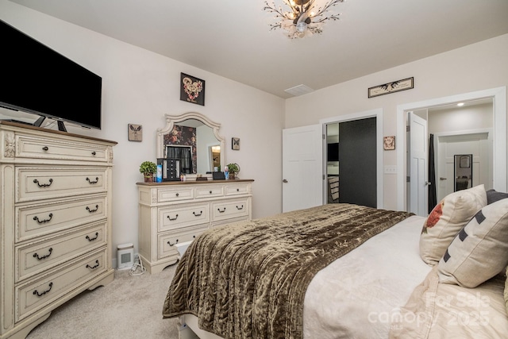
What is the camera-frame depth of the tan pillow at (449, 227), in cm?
97.4
